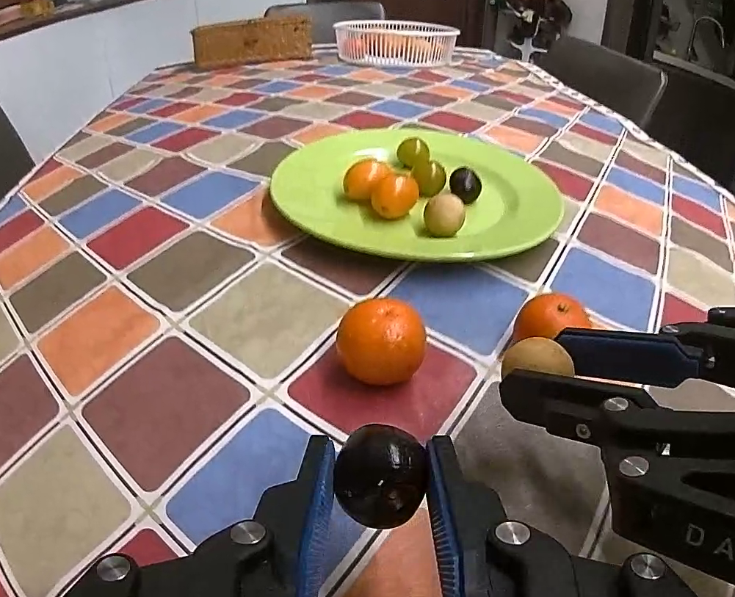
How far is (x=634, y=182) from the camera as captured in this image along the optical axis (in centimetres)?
41.2

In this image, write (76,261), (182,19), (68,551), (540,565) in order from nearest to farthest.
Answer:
(540,565) → (68,551) → (76,261) → (182,19)

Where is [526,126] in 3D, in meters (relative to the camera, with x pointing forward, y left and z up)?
(0.517, -0.198, 0.220)

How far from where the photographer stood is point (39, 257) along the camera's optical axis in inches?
11.39

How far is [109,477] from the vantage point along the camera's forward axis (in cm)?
15.8

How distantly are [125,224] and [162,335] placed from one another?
0.486 feet

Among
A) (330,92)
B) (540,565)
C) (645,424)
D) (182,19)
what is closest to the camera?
(540,565)

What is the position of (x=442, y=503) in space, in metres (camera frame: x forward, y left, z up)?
(0.089, -0.016, -0.044)

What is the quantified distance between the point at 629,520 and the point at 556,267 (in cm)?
22.1

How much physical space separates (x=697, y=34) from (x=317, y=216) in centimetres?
305.3

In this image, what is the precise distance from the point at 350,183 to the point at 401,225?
4.9 centimetres

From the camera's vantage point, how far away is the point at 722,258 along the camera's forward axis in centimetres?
30.8

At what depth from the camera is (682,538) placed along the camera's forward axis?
6.5 cm

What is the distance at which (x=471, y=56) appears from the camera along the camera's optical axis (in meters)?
0.963

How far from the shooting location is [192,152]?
1.414ft

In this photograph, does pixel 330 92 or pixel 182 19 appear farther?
pixel 182 19

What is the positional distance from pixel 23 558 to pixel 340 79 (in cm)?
73.0

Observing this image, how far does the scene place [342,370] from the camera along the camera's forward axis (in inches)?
8.21

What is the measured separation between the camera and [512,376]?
14.3 centimetres

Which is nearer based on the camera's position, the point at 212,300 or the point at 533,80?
the point at 212,300

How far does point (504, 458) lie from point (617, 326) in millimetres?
121

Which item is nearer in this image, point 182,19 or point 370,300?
point 370,300

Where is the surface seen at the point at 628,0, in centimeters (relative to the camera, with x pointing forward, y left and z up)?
(135.6, -107.4, 128.6)
